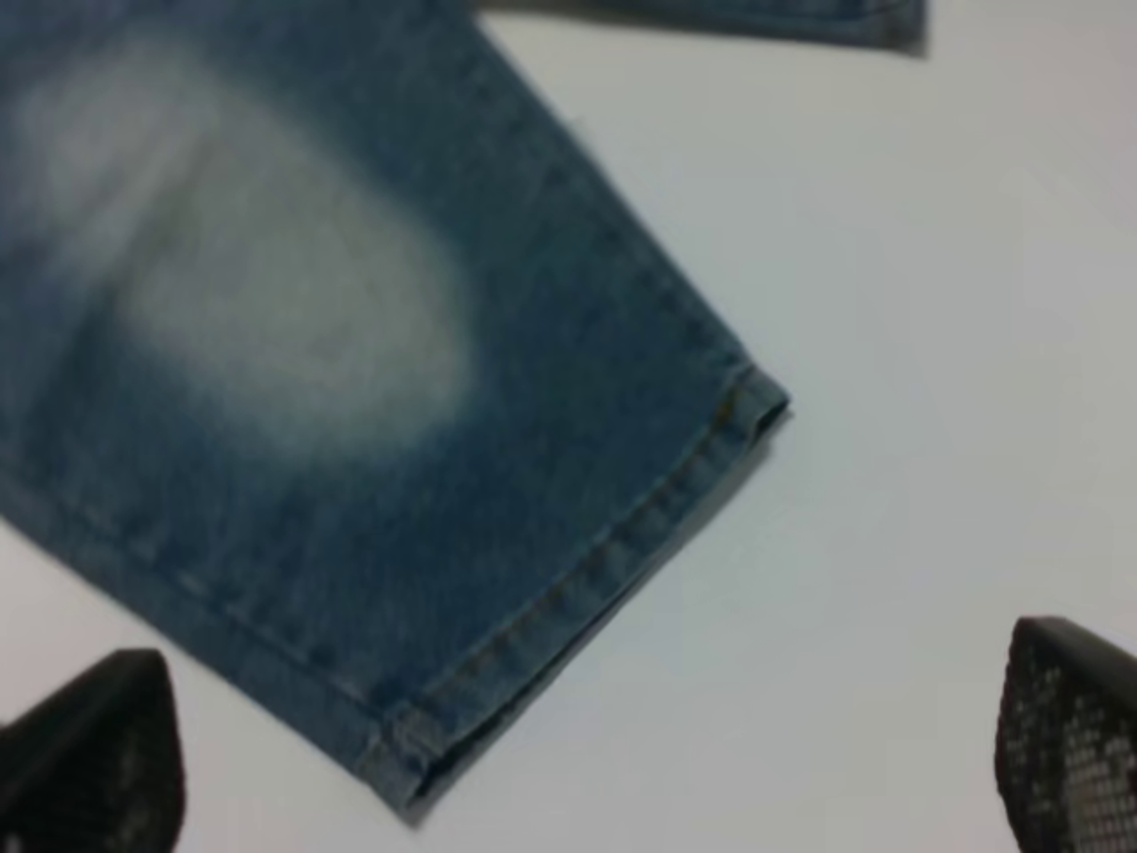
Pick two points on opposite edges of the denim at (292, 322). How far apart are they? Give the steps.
True size ≈ 22.8 cm
Edge pixels: (67, 564), (518, 81)
Size in pixels = √((518 - 67)² + (564 - 81)²) = 661 px
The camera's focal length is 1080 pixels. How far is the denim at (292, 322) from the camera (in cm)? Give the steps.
Distance from the camera = focal length · true size / size in pixels = 1080 · 22.8 / 661 = 37.3 cm
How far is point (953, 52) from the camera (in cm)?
45.1
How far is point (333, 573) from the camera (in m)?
0.333
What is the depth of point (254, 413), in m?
0.346
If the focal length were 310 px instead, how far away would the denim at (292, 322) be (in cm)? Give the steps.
Distance from the camera = focal length · true size / size in pixels = 310 · 22.8 / 661 = 10.7 cm
